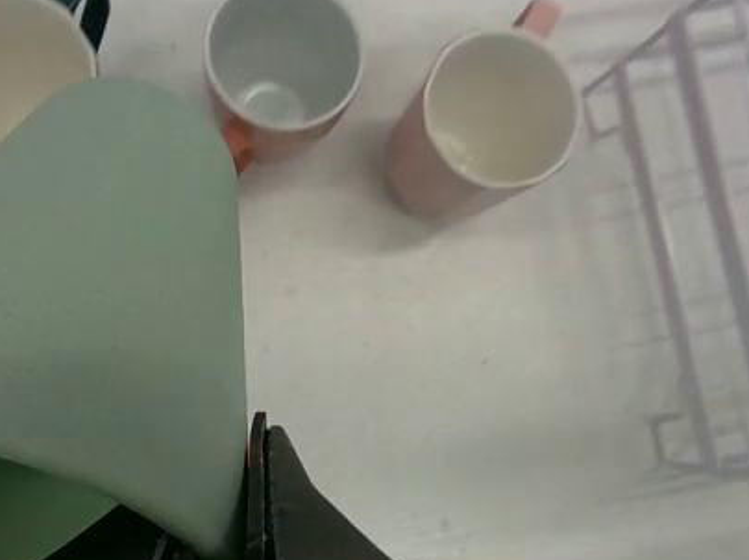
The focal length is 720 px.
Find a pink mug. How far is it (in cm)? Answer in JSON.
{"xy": [487, 128], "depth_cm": 41.0}
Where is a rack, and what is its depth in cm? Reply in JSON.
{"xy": [725, 109], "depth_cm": 48.6}
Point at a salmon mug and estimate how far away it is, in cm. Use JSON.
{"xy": [282, 36], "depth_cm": 38.5}
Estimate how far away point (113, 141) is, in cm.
13.9
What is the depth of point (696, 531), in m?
0.472
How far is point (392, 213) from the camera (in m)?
0.463
